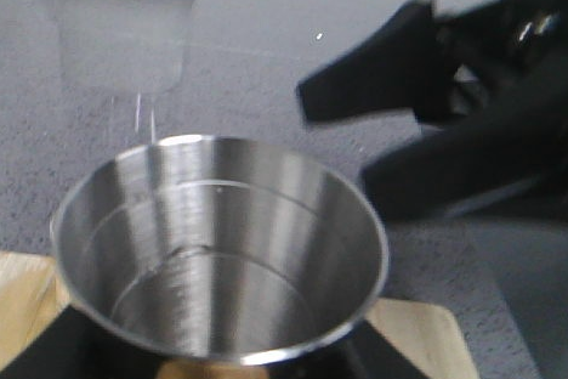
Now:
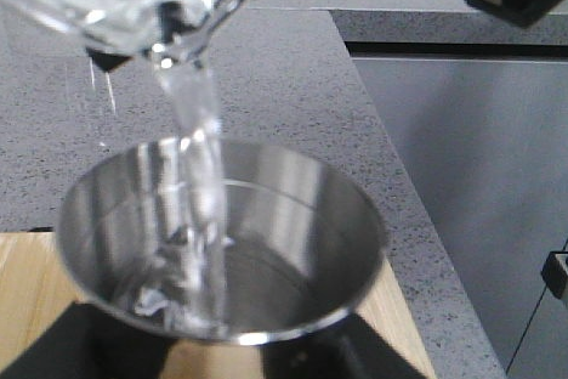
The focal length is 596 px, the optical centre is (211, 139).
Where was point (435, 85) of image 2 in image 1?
hidden
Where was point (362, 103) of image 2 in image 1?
hidden
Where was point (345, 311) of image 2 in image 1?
on the gripper
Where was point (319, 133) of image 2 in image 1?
hidden
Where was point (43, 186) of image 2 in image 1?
hidden
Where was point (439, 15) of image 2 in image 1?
hidden
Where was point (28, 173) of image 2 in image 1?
hidden
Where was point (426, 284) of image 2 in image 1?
[506, 378]
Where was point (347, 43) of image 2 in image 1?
hidden
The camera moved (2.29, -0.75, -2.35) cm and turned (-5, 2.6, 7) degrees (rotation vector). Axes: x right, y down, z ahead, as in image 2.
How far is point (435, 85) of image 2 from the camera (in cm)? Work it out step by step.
Same point in image 1: hidden, so can't triangulate
Estimated depth ≈ 76.2 cm
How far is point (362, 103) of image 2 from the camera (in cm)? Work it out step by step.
Same point in image 1: hidden, so can't triangulate
Estimated depth ≈ 50.7 cm
